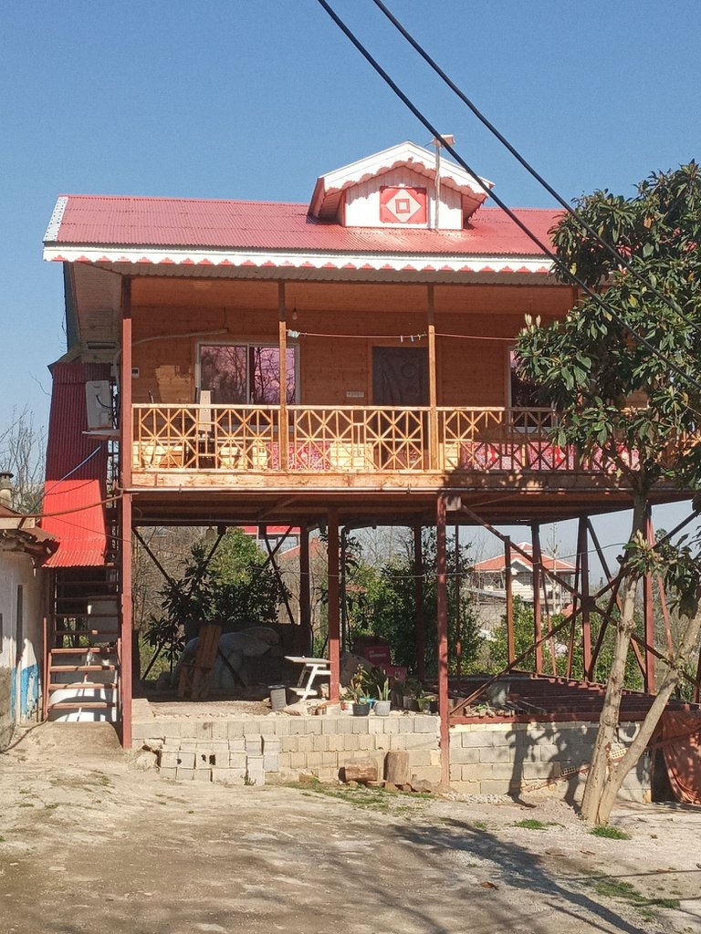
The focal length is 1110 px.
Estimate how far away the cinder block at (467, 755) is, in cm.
1402.3
